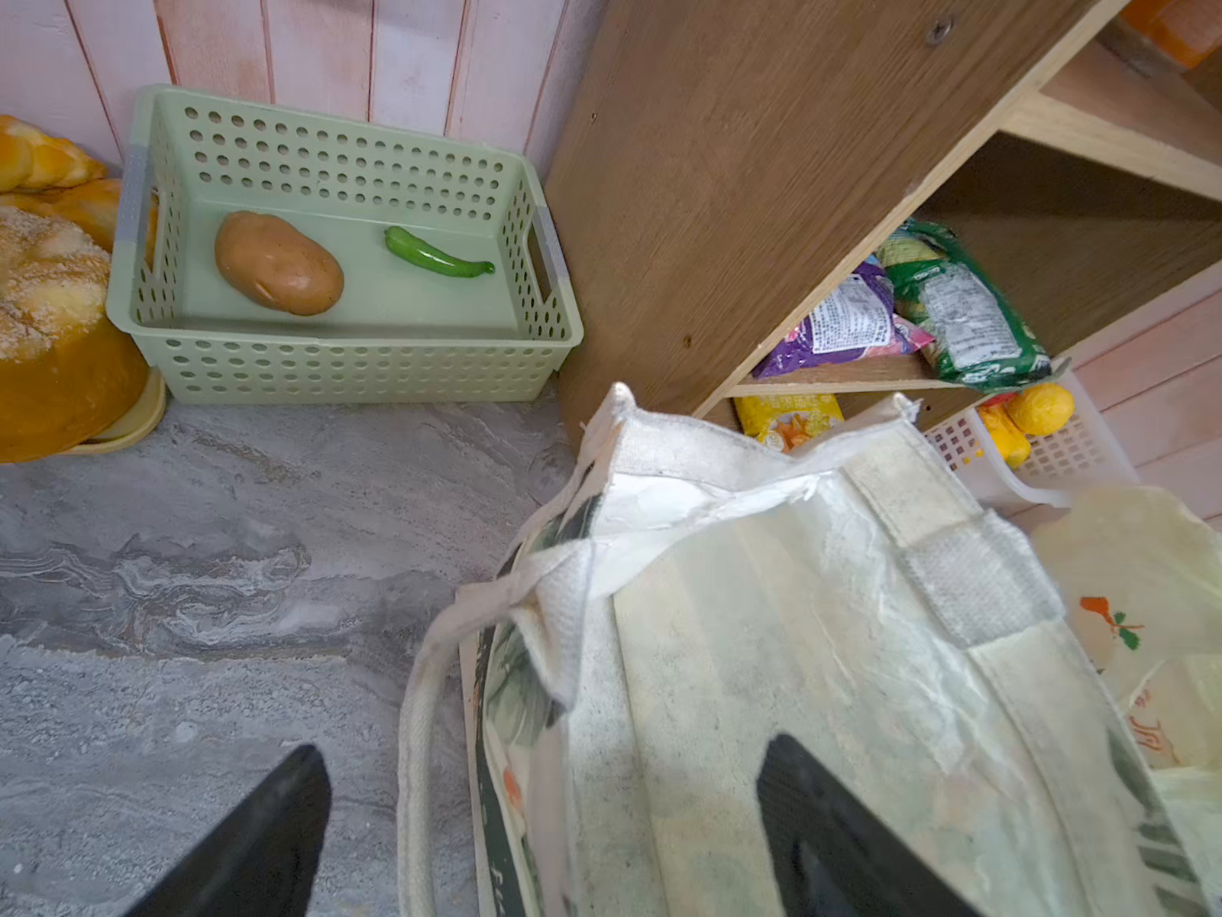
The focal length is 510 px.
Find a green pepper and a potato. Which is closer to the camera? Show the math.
Green pepper: pixel (402, 243), depth ~ 45.3 cm
Potato: pixel (276, 265), depth ~ 37.0 cm
Depths: 37.0 < 45.3
Answer: potato
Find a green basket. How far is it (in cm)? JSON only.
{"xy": [245, 361], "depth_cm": 32.3}
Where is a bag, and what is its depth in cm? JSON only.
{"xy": [830, 552], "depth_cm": 20.0}
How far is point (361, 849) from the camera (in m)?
0.283
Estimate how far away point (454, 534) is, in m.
0.379
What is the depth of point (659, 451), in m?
0.151
